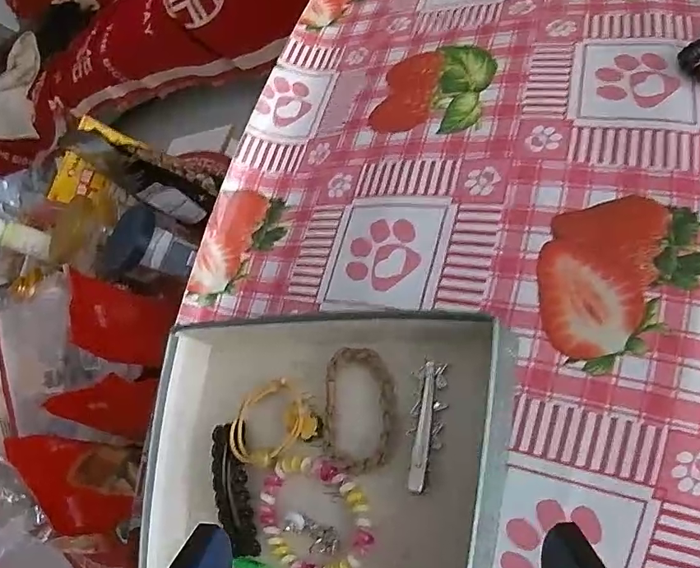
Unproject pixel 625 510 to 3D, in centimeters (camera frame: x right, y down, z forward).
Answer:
(11.2, 8.6, 16.7)

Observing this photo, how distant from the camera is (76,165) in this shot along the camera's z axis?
2.378 feet

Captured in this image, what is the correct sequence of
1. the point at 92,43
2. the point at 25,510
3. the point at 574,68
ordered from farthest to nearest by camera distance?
1. the point at 92,43
2. the point at 25,510
3. the point at 574,68

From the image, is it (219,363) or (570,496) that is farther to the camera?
(219,363)

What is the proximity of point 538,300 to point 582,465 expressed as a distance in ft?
0.258

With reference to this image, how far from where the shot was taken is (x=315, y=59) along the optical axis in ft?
1.290

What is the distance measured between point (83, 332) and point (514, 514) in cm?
44.9

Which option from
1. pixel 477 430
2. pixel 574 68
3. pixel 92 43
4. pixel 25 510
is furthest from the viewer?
pixel 92 43

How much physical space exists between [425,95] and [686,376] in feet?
0.756

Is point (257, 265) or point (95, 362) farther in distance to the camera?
point (95, 362)

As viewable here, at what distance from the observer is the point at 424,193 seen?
28.5 cm

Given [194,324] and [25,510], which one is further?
[25,510]

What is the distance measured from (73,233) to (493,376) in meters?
0.669

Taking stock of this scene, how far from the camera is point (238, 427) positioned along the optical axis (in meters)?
0.281

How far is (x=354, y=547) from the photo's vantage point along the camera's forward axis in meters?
0.218

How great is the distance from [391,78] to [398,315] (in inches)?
7.91

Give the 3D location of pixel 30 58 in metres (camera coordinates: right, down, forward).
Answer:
(-1.555, -1.216, 1.971)

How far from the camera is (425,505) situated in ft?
0.696

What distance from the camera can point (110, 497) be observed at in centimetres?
50.2

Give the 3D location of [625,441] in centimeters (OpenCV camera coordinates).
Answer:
(11.3, 6.0, 17.8)

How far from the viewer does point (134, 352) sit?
50.7 cm

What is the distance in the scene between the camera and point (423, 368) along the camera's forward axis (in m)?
0.233

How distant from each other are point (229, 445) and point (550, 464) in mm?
184
